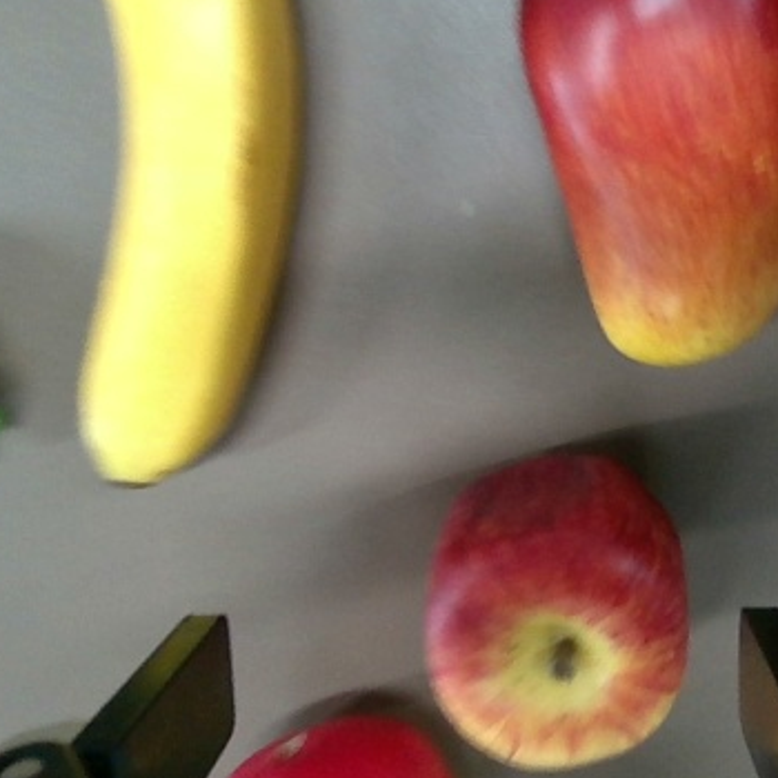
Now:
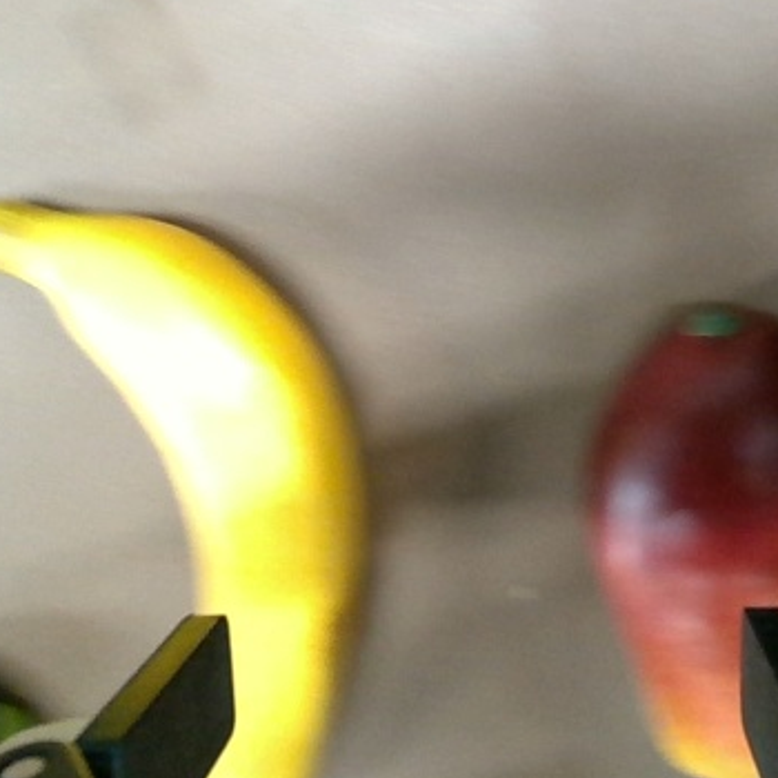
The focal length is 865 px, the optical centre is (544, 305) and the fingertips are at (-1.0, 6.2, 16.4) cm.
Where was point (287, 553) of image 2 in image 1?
[209, 59]
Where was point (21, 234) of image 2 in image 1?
out of view
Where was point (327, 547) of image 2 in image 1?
[252, 66]
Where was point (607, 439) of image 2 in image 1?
out of view
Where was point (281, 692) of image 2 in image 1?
[197, 224]
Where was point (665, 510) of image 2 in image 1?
[595, 20]
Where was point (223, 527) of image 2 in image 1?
[147, 28]
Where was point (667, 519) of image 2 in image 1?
[597, 30]
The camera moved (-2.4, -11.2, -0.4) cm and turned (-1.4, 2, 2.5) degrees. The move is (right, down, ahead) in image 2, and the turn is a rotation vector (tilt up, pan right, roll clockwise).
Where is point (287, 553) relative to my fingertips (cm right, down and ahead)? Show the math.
Same point in image 1: (209, 59)
Lens distortion: small
With the camera's turn undone = (209, 59) rotated by (1.4, -2, -2.5) degrees = (160, 48)
Shift in y = 48 - 553 = -505 px
Pixels from centre = 48 - 305 = -257 px
Depth = (focal length * move down - pixels from centre * move ahead) / shift = (865 * (-11.2) - (-257) * (-0.4)) / (-505) = (-9688 - 102.8) / (-505) = -9790.8 / (-505) = 19.4 cm
Right of the camera = (x - centre x) * depth / focal length = (287 - 544) * 19.4 / 865 = -5.8 cm
Down from the camera = (y - centre y) * depth / focal length = (553 - 305) * 19.4 / 865 = 5.6 cm
Offset = (right, down, depth) - fingertips = (-5.8, 5.6, 19.4) - (-1.0, 6.2, 16.4) = (-4.8, -0.6, 3.0) cm
Between the fingers? no
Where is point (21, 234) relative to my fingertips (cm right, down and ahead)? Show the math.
Same point in image 1: out of view, so can't triangulate
Depth by eye: about 19.7 cm
Right of the camera: about -12.1 cm
Down from the camera: about -1.6 cm
Offset = (right, down, depth) - fingertips = (-12.1, -1.6, 19.7) - (-1.0, 6.2, 16.4) = (-11.1, -7.8, 3.3) cm
Between the fingers? no
